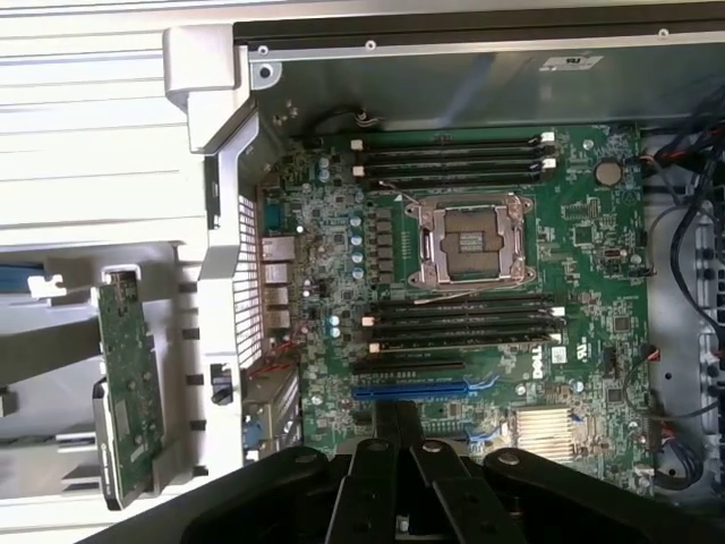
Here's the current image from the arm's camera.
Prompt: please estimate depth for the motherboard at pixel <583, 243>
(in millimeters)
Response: Approximately 357mm

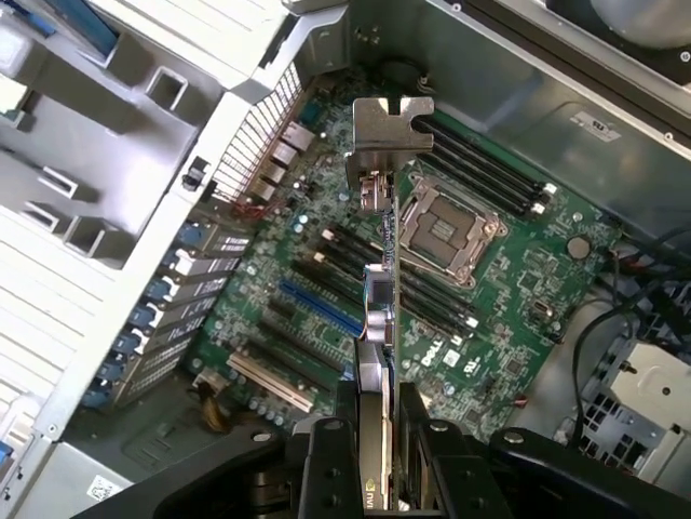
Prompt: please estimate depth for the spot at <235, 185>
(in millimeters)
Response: Approximately 330mm

